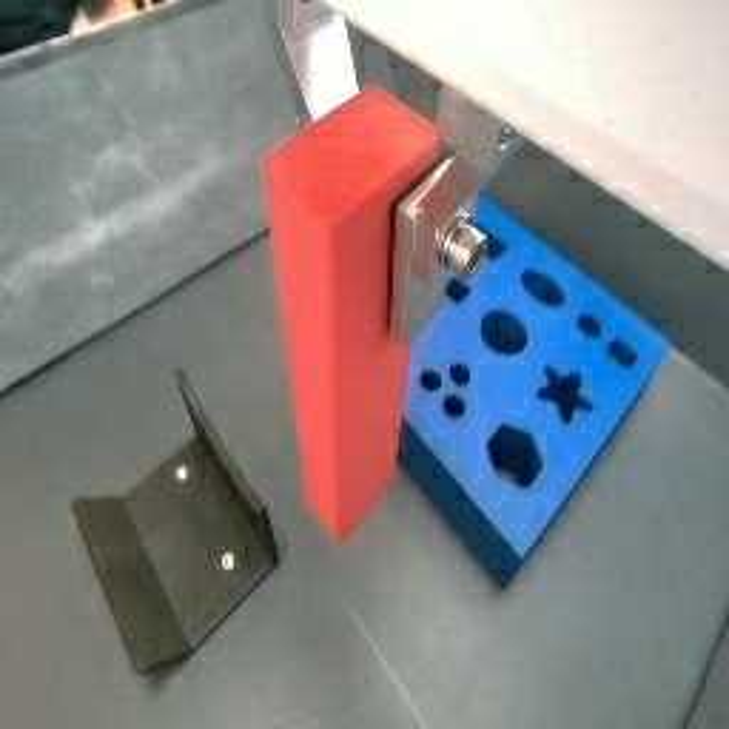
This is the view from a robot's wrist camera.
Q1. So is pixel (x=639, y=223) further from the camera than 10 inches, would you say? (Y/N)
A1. Y

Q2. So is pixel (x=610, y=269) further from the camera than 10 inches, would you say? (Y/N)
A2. Y

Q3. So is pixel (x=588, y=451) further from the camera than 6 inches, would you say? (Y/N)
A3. Y

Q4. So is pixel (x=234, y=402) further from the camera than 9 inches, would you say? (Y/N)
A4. Y

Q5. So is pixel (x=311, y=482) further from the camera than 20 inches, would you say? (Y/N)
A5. N

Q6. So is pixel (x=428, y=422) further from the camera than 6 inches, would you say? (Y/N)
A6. Y

